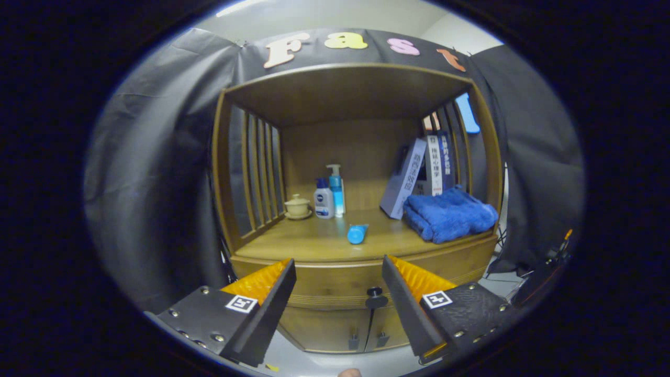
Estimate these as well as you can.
farthest of the spot at pixel (x=218, y=275) and the cabinet at (x=356, y=293) = spot at pixel (x=218, y=275)
depth to the drawer knob at (x=376, y=299) (millimetres) = 225
the countertop at (x=314, y=243) camera depth (millimetres) = 325
the spot at pixel (x=405, y=198) distance from viewpoint (millimetres) = 426
